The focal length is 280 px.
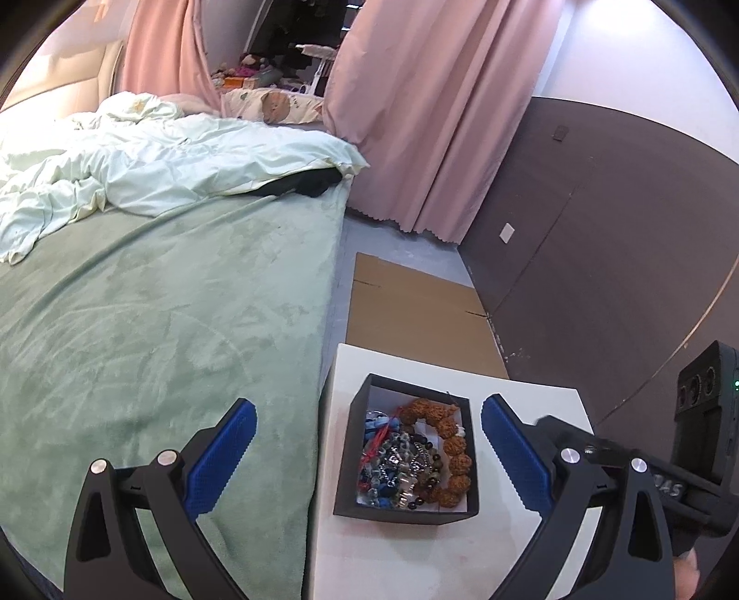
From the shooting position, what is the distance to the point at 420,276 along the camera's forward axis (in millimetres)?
1432

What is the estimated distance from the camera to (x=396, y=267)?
4.682ft

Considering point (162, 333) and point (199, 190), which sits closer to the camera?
point (162, 333)

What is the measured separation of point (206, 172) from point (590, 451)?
701 mm

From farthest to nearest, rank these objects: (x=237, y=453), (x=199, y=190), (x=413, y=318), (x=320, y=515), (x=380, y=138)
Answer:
(x=380, y=138)
(x=413, y=318)
(x=199, y=190)
(x=320, y=515)
(x=237, y=453)

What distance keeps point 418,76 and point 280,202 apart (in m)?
1.20

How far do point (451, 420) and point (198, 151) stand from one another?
0.88 m

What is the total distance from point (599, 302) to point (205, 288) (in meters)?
1.04

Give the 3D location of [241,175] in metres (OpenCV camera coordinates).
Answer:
(-0.276, -0.305, 0.513)

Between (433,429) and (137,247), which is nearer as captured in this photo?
(433,429)

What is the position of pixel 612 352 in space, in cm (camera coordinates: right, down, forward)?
(73.8, 11.0, 62.0)

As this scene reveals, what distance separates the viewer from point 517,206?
1.25m

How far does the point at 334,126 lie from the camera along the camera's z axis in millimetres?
1178

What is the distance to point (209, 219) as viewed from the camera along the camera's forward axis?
0.44 m

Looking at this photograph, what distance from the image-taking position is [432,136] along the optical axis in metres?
1.28

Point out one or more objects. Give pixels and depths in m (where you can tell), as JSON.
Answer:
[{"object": "black open box", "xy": [356, 480], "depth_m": 0.175}, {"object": "white table", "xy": [416, 563]}, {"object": "green-covered bed", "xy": [162, 323], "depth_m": 0.265}, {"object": "dark wall panel", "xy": [601, 240], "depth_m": 0.720}]

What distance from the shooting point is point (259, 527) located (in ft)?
0.55

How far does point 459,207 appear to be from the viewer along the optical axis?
1551 millimetres
